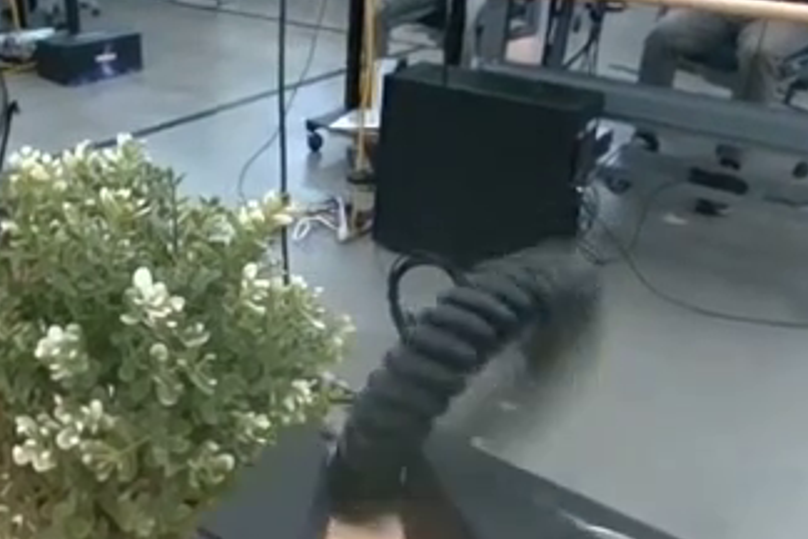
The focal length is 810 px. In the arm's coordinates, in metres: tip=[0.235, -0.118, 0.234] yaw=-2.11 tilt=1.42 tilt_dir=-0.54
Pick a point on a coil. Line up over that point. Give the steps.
Coil: pixel (370, 455)
Spot straight below the gripper: (368, 460)
Gap right in the image ≈ -0.002 m
Gap up in the image ≈ -0.009 m
Image right, in the arm's axes = (cos(yaw), sin(yaw)) = (cos(-2.11), sin(-2.11)) = (-0.513, -0.858)
Image up, in the arm's axes = (-sin(yaw), cos(yaw)) = (0.858, -0.513)
Move = gap right × image right + gap up × image up = -0.002 × (-0.513, -0.858) + (-0.009) × (0.858, -0.513) = (-0.007, 0.006) m
Goal = tip + move = (0.235, -0.118) + (-0.007, 0.006) = (0.228, -0.112) m
Length of the move = √((-0.007)² + 0.006²) = 0.009 m
Lined up before the move (within 0.02 m)? 0.009 < 0.02, so yes
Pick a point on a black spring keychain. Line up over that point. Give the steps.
Black spring keychain: pixel (460, 355)
Spot straight below the gripper: (368, 460)
Gap right in the image ≈ 0.009 m
Gap up in the image ≈ -0.004 m
Image right, in the arm's axes = (cos(yaw), sin(yaw)) = (cos(-2.11), sin(-2.11)) = (-0.513, -0.858)
Image up, in the arm's axes = (-sin(yaw), cos(yaw)) = (0.858, -0.513)
Move = gap right × image right + gap up × image up = 0.009 × (-0.513, -0.858) + (-0.004) × (0.858, -0.513) = (-0.008, -0.006) m
Goal = tip + move = (0.235, -0.118) + (-0.008, -0.006) = (0.227, -0.124) m
Length of the move = √((-0.008)² + (-0.006)²) = 0.010 m
Lined up before the move (within 0.02 m)? 0.010 < 0.02, so yes
